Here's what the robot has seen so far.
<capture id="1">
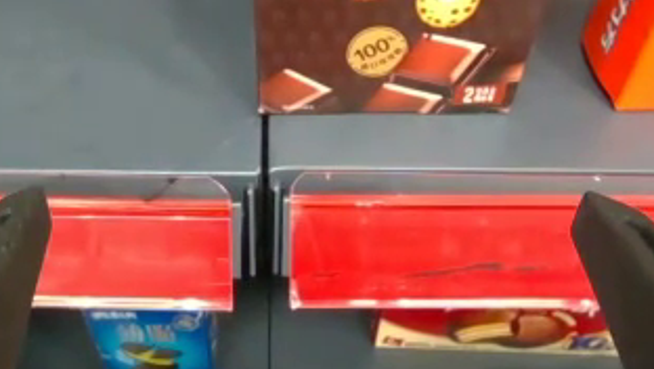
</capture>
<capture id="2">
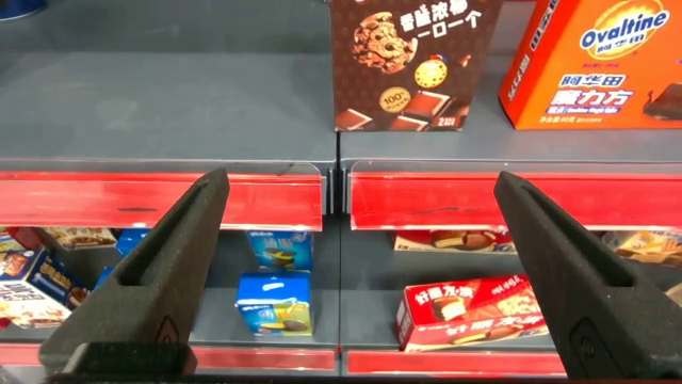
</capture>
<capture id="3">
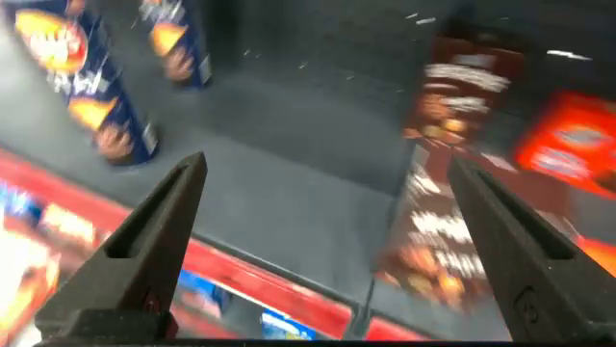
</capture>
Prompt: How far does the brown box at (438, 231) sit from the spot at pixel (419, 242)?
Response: 18 mm

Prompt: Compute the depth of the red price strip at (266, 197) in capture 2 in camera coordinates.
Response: 228 mm

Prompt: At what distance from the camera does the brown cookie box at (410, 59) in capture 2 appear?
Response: 201 mm

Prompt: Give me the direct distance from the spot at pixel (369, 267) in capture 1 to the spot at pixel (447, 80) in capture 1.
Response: 68 mm

